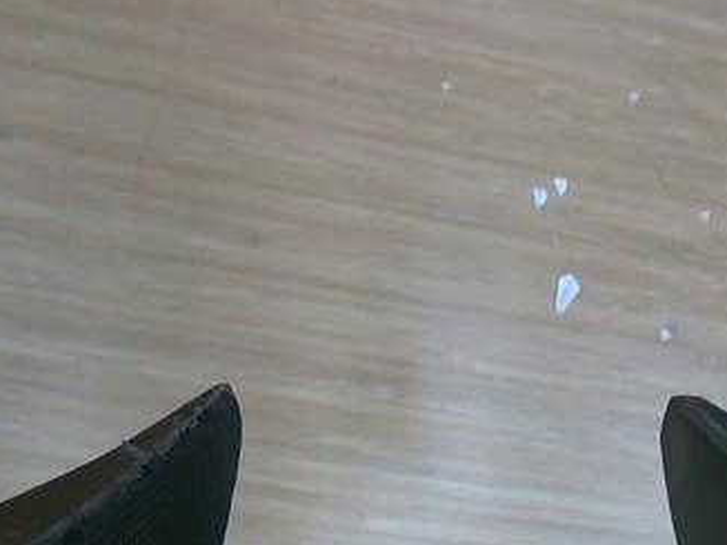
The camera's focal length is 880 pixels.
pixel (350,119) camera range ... 14 inches.
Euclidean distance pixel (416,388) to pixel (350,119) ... 4 inches.
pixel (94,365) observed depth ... 14 inches.
